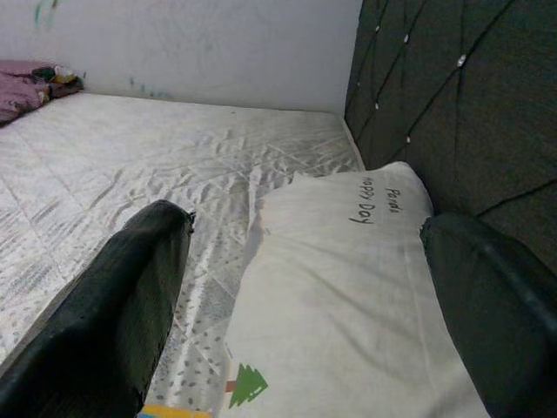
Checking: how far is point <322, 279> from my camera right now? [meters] Approx. 0.397 meters
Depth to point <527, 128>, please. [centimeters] Approx. 38.9 centimeters
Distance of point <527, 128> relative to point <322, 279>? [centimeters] Approx. 27.9 centimeters
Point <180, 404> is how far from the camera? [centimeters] Approx. 43.7 centimeters
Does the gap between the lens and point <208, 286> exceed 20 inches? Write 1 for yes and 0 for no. 1
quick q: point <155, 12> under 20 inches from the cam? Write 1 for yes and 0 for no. 0
